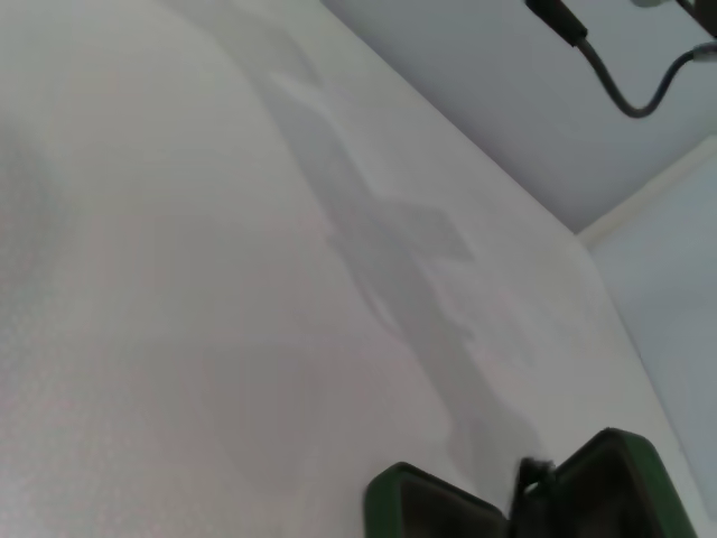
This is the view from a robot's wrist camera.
Give an estimate of the distance between the spot at column 201, row 22 and the spot at column 183, row 210. Answer in inches. Answer in a sentence.
Answer: I get 6.4 inches.
For this photo, is the spot at column 94, row 393 or the spot at column 448, row 356 closer to the camera? Answer in a sentence.
Answer: The spot at column 94, row 393 is nearer the lens.
Verify: the spot at column 183, row 210 has smaller depth from the camera than the spot at column 201, row 22.
Answer: Yes
Based on this photo, what's the distance between the spot at column 253, row 442 and the spot at column 236, row 81 in inches? Tell me briefly.
Answer: Roughly 8.6 inches.
quick q: the spot at column 253, row 442 under 12 inches from the cam?
Answer: Yes
